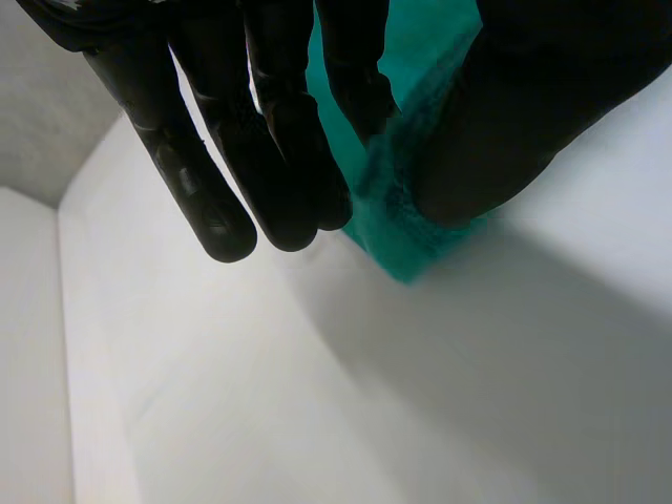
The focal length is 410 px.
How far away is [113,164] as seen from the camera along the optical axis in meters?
0.575

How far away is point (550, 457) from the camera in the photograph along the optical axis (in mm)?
140

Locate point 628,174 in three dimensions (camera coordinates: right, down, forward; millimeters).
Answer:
(112, -31, 157)

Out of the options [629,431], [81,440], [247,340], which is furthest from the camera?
[81,440]

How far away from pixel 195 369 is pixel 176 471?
62mm

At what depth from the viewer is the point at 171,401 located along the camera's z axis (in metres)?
0.279

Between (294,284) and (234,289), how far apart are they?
58mm

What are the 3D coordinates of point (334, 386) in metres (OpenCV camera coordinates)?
(-0.001, 0.065, 0.204)

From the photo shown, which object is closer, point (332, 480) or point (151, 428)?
point (332, 480)

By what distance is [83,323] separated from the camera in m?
0.421

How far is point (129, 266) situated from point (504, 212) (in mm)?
360

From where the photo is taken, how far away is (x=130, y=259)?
0.410 m

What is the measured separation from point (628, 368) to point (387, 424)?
0.094m

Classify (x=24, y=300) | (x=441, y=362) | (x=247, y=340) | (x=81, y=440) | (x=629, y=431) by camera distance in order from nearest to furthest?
(x=629, y=431) < (x=441, y=362) < (x=247, y=340) < (x=81, y=440) < (x=24, y=300)

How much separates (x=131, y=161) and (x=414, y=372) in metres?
0.495

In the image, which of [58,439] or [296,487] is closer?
[296,487]

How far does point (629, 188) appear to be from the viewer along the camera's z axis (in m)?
0.155

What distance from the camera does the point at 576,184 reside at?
0.167m

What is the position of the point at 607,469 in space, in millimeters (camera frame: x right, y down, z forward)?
(86, 69, 131)

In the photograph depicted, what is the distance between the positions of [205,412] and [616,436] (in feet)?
0.706

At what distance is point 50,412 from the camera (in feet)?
1.203

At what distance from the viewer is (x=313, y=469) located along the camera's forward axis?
194mm

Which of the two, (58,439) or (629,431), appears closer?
(629,431)
